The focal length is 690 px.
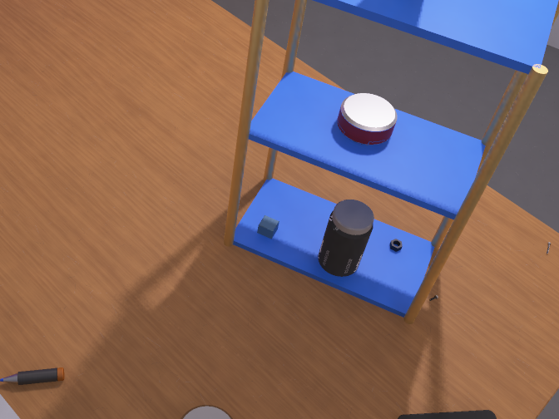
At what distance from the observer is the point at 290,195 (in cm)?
127.5

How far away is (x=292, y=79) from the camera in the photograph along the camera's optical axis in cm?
109.9

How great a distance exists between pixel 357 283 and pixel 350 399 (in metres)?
0.208

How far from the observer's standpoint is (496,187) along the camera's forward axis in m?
2.656

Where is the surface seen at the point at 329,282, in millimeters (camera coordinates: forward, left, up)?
(1158, -85, -123)

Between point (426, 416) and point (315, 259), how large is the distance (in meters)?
0.313

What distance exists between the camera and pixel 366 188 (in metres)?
1.332

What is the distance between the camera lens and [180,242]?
1180 mm

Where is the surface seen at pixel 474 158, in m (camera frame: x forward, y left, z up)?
(1.033, -0.291, 0.076)

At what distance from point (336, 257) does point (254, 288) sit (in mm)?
145

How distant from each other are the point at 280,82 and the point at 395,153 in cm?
21.9

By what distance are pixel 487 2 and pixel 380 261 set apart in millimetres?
502

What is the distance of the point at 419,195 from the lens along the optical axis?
0.964 metres

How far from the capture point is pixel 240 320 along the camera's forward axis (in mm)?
1094

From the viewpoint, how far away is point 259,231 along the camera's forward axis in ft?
3.930

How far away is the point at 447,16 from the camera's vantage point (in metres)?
0.810

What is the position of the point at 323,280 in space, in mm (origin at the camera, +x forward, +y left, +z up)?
(1162, -74, -120)

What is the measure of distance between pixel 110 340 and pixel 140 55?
28.36 inches
